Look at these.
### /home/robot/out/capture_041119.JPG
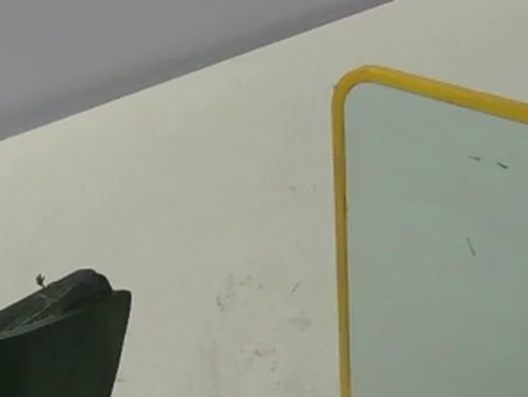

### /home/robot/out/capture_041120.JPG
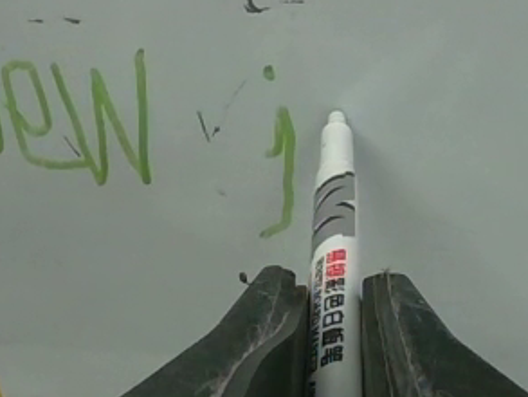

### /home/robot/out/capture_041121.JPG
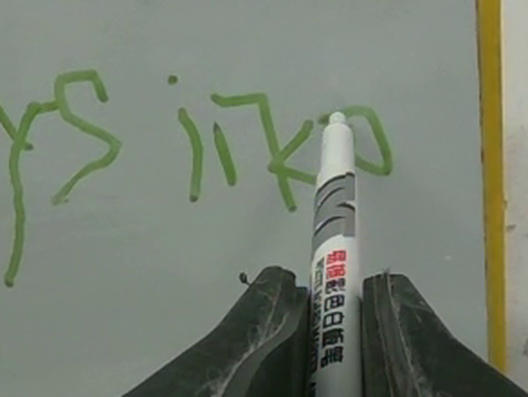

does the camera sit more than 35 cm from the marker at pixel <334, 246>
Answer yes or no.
No
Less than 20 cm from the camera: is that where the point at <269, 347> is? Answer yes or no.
Yes
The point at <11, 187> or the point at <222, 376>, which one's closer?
The point at <222, 376>
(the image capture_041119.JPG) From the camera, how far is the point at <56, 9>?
64.8 cm
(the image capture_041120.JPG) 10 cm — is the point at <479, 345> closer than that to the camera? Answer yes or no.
No
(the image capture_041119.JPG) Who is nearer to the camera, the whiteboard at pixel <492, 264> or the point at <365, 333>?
The whiteboard at pixel <492, 264>
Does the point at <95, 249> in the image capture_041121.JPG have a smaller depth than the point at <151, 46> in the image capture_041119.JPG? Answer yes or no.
Yes
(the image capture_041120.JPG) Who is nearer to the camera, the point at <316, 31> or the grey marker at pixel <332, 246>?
The grey marker at pixel <332, 246>
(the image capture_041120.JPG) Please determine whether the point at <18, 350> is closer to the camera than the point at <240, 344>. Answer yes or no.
No
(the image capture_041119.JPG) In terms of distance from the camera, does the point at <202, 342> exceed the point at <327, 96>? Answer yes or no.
No
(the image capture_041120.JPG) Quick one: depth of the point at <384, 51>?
20.0 cm
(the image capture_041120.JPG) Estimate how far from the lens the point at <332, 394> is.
11.3 cm
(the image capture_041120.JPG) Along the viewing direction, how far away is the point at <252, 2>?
20.5 cm
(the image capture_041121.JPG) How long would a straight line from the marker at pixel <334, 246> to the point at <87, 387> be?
16.3 cm
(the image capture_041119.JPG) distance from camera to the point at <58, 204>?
63.8 cm
